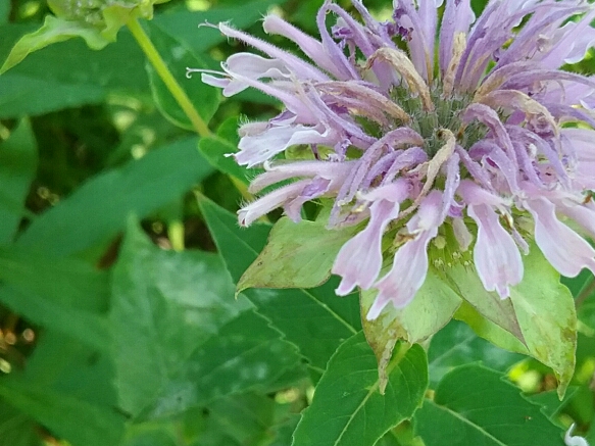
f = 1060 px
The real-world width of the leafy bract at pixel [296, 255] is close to 0.4 inches.
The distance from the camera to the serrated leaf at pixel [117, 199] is 8.1 inches.
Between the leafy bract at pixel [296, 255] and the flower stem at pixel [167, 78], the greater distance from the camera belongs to the flower stem.
